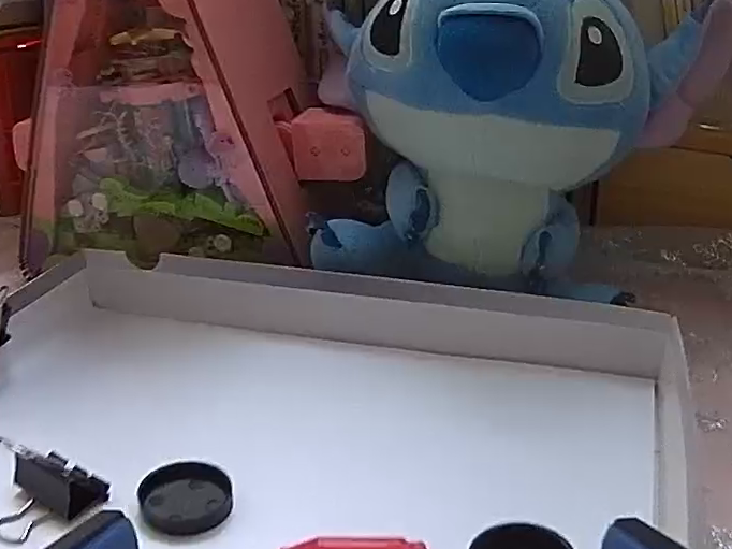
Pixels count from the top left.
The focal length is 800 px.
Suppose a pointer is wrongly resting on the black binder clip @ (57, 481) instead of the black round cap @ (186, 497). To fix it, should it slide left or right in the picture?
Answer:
right
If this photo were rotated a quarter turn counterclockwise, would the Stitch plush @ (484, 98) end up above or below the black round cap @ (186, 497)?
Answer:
above
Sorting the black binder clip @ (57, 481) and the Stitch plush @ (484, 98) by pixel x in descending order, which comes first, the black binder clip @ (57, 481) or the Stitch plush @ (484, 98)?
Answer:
the Stitch plush
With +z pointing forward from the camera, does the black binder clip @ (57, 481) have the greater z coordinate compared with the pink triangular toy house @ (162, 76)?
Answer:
no
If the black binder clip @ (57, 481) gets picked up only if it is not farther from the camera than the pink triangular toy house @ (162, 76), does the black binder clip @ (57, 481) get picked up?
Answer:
yes
